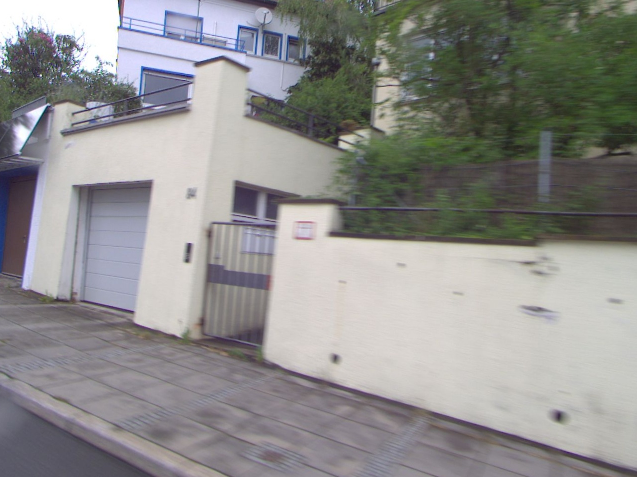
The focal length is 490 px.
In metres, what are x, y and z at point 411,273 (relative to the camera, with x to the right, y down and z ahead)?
(0.91, 0.34, 5.00)

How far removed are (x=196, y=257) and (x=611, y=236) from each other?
15.1 ft

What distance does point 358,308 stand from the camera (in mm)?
5171

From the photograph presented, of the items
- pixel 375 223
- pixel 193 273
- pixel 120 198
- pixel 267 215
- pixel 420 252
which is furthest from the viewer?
pixel 120 198

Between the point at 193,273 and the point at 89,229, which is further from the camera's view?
the point at 89,229

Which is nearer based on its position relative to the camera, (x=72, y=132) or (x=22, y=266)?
(x=72, y=132)

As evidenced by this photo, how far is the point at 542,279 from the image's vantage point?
4467mm

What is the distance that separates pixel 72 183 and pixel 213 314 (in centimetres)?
408

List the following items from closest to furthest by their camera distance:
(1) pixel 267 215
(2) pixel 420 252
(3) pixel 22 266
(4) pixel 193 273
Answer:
(2) pixel 420 252, (4) pixel 193 273, (1) pixel 267 215, (3) pixel 22 266

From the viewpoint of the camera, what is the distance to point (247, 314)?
613cm

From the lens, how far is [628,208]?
15.3 feet

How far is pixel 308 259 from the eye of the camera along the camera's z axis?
218 inches

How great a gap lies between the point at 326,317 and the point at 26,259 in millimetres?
6929

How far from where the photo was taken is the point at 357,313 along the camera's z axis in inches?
204

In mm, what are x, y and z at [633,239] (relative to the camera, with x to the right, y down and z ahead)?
(2759, 12, 4567)

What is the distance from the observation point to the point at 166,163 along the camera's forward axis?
23.1ft

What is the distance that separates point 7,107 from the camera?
1223cm

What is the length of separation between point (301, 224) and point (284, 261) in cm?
46

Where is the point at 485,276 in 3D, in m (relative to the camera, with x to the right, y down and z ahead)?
(1.54, 0.34, 4.69)

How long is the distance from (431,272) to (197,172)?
3.48 m

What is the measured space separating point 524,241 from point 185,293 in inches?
162

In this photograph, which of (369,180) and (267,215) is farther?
(267,215)

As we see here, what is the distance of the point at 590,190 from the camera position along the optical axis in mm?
4689
